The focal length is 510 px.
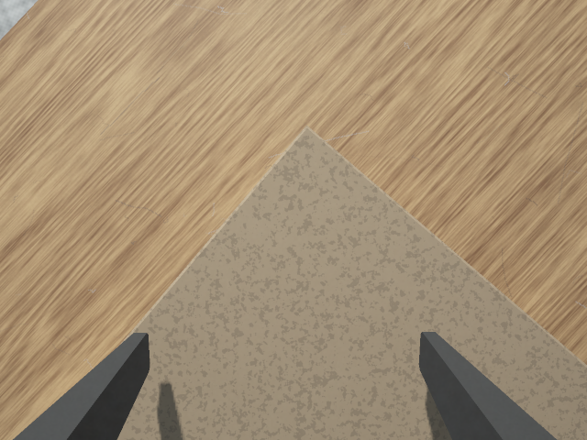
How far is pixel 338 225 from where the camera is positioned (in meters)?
0.17

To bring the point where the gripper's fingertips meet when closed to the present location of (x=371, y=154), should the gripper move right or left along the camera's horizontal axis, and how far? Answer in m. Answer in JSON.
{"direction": "right", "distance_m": 0.035}

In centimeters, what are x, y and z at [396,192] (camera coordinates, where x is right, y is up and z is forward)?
(4.4, 1.1, 21.7)

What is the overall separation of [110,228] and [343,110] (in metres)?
0.11

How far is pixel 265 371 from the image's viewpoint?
6.57 inches

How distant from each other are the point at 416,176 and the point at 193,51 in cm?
10.7

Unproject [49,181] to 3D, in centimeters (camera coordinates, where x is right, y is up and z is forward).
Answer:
(-10.1, 1.6, 21.4)

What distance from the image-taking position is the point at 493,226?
21.8cm

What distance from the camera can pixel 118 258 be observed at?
0.706ft

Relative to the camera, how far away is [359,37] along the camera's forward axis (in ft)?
0.71

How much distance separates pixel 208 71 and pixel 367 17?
70mm

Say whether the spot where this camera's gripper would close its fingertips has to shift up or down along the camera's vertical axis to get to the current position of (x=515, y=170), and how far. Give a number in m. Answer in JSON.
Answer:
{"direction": "up", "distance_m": 0.061}

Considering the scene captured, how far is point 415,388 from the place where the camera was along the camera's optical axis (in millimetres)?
168

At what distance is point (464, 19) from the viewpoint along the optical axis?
0.22m

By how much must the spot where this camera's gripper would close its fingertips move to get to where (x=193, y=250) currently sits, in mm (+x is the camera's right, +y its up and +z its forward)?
(-39, 27, 59)

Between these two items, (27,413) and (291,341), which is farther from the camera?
(27,413)

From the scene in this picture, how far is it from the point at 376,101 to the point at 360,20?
3.4 centimetres

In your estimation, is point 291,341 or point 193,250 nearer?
point 291,341

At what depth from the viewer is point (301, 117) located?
0.708 feet

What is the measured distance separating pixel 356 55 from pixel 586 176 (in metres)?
0.11

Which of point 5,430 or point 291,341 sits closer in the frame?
point 291,341

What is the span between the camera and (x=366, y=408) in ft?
0.55

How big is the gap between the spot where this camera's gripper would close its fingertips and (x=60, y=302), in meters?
0.11

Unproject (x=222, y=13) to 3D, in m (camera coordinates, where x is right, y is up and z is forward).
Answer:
(-0.030, 0.086, 0.215)

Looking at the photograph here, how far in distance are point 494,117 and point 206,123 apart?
121mm
